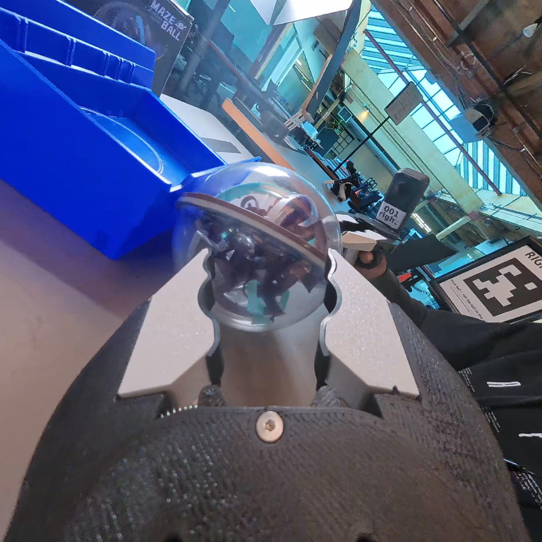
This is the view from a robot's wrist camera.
Prompt: The maze ball at pixel (258, 234) is how far from the camera? Measure in cm.
Response: 13.8 cm

Prompt: How do the dark box at pixel (164, 29) and the blue bin at pixel (88, 181) compare, which is closer to the camera?
Response: the blue bin

Prompt: Not the pixel distance, the real one: how far is the dark box at pixel (164, 29) from the grey table at pixel (44, 308)? Measure in cm.
Response: 41.1 cm

Prompt: Are the camera and the grey table at pixel (44, 308) separated by more than 7 cm? Reply YES or NO.
Response: YES

Prompt: Distance of the point at (141, 143) from the lens? Measure in cm.
Response: 34.7 cm

